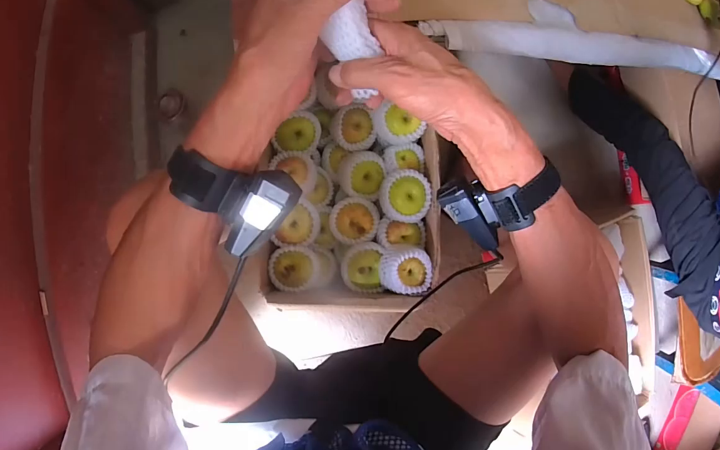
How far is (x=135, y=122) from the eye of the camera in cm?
72.6

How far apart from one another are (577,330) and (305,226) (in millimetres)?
425

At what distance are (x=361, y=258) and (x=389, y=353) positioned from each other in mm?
161

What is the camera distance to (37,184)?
401mm

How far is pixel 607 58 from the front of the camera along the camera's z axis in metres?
0.43

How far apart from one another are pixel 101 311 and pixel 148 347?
5.2 cm

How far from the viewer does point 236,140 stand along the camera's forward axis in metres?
0.25

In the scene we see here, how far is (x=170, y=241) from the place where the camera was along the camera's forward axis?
0.26m

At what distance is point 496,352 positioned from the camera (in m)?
0.40

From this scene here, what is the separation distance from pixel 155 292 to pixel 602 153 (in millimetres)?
1016

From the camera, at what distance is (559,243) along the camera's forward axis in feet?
0.89

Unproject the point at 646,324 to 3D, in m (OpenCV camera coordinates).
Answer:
(0.581, 0.182, 0.589)

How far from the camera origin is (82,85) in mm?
524

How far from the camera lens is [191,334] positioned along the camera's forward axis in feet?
1.06

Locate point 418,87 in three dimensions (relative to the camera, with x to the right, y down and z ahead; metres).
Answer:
(0.042, -0.095, 0.254)

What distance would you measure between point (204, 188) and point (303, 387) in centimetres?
40.6

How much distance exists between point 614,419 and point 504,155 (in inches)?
8.48

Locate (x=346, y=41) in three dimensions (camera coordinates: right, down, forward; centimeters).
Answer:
(-0.7, -13.8, 26.6)
